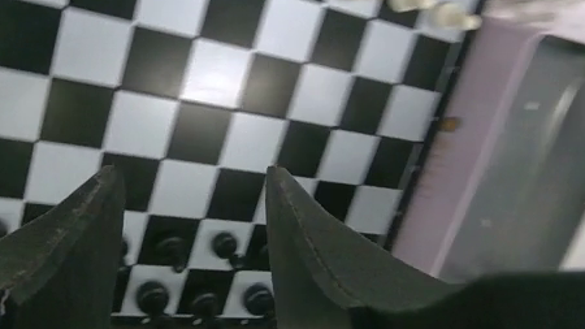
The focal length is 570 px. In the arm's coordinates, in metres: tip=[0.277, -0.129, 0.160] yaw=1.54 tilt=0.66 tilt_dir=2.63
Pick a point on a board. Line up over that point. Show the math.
Board: at (152, 60)
Where the gripper would land: (110, 69)
Error right in the image ≈ 0.021 m
Error up in the image ≈ 0.004 m
Image right, in the arm's axes = (cos(yaw), sin(yaw)) = (cos(1.54), sin(1.54)) = (0.031, 1.000)
Image up, in the arm's axes = (-sin(yaw), cos(yaw)) = (-1.000, 0.031)
Move = error right × image right + error up × image up = 0.021 × (0.031, 1.000) + 0.004 × (-1.000, 0.031) = (-0.003, 0.021) m
Goal = tip + move = (0.277, -0.129) + (-0.003, 0.021) = (0.274, -0.108) m
Distance to move = √((-0.003)² + 0.021²) = 0.021 m
Lined up already (within 0.02 m)? 0.021 ≥ 0.02, so no
